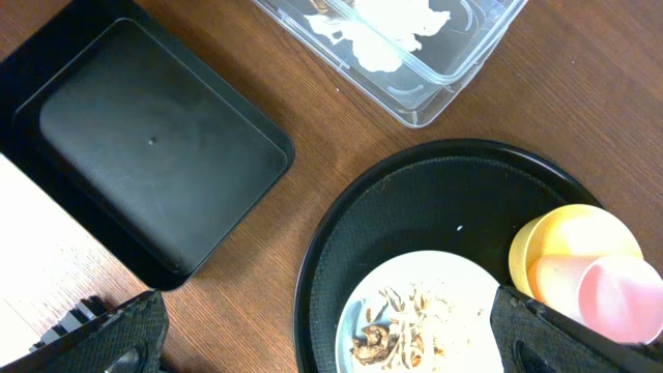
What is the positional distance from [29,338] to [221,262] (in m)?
0.19

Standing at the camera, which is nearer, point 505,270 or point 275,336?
point 275,336

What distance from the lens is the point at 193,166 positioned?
1.146 feet

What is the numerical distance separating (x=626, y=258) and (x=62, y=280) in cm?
51.7

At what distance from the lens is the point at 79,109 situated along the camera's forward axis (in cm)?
34.9

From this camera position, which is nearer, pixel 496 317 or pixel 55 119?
pixel 496 317

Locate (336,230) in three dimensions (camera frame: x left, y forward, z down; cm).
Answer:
(-0.4, 35.1, 4.5)

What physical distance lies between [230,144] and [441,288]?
266 millimetres

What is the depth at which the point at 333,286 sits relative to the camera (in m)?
0.34

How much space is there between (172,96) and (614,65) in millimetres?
520

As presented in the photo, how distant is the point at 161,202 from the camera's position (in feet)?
1.12

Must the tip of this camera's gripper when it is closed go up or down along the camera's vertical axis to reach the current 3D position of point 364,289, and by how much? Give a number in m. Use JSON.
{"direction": "down", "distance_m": 0.069}

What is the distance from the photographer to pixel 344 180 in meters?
0.36

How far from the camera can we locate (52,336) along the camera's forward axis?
0.30m

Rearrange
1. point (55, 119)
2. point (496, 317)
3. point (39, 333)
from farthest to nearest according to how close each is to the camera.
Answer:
point (55, 119) → point (39, 333) → point (496, 317)

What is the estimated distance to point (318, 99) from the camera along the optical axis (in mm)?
372

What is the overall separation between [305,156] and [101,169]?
21.0 cm

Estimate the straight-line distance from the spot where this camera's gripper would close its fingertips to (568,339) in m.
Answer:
0.06

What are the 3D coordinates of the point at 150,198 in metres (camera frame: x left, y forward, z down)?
(0.186, 0.343, 0.011)

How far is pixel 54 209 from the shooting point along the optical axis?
336 millimetres

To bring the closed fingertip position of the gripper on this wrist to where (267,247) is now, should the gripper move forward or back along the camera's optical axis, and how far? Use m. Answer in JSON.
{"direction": "forward", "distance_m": 0.252}

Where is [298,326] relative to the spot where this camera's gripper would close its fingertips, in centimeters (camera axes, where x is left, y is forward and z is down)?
(3.2, 23.4, 10.3)

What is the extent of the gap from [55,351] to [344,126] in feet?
1.08

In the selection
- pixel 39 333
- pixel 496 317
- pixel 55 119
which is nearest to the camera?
pixel 496 317

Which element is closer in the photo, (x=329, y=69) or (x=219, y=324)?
(x=219, y=324)

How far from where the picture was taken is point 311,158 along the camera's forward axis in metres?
0.36

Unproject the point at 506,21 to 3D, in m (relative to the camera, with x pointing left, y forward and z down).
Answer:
(-0.150, 0.288, -0.144)
